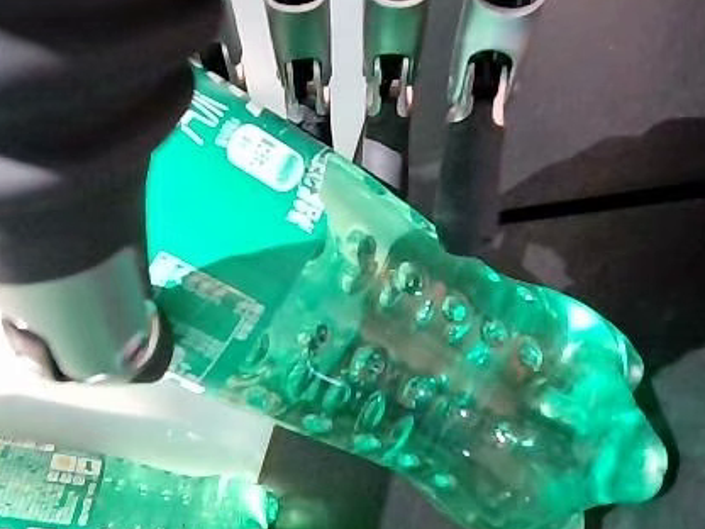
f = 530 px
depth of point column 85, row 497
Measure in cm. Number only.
22.1
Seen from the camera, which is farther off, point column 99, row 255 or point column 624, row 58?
point column 624, row 58
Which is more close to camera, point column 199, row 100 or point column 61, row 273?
point column 61, row 273
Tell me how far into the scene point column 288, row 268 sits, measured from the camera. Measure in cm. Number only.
10.7
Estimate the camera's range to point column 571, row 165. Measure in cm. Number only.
17.2
